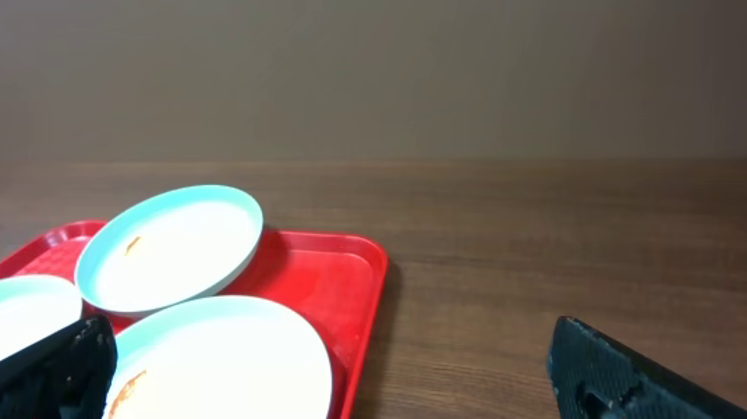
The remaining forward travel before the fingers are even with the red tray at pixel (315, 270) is 0.27 meters.
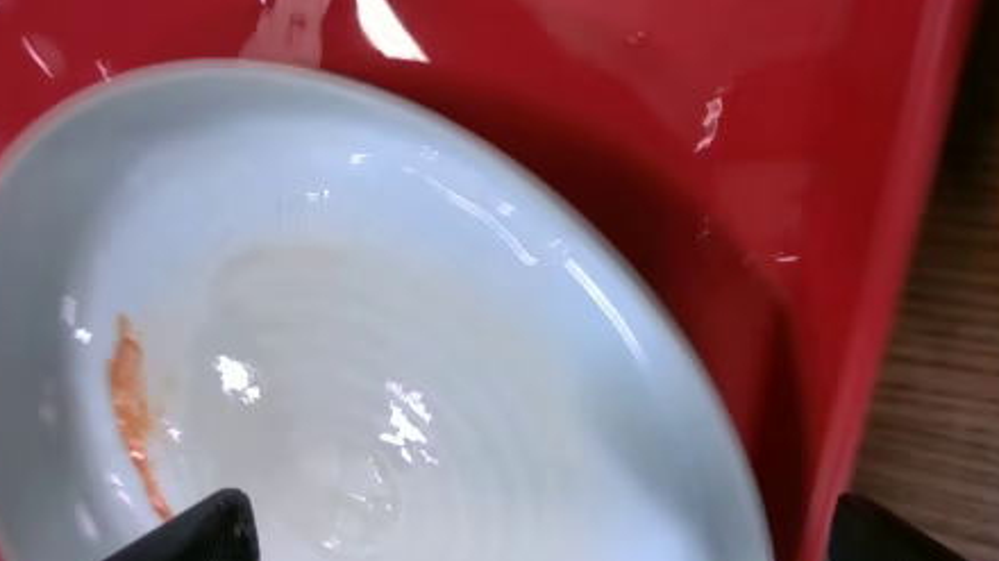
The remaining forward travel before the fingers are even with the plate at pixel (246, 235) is 0.07 meters.
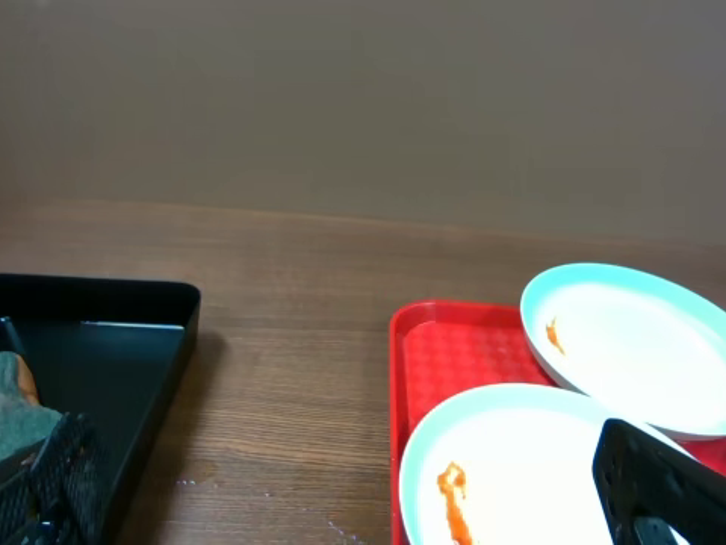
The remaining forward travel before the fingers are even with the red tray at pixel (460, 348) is 0.26 meters.
